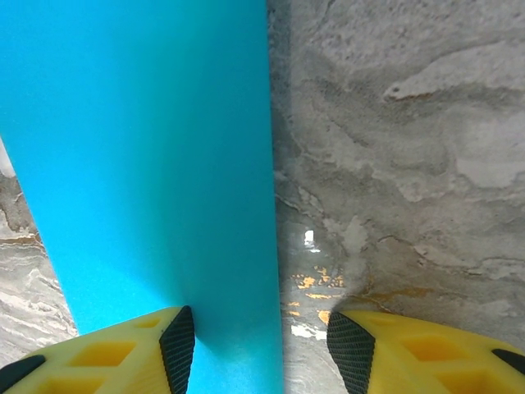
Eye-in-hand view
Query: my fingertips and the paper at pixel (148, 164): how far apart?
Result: ~2 inches.
